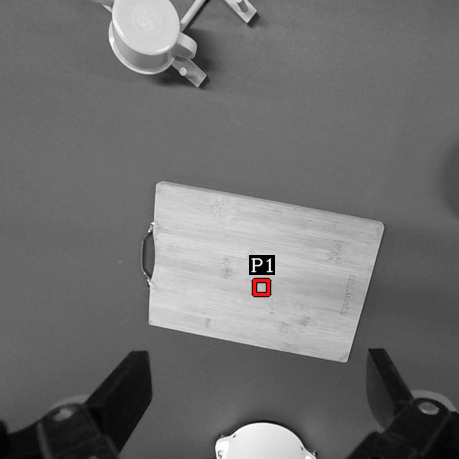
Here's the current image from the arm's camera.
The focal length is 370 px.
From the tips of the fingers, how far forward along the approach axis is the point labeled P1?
400 millimeters
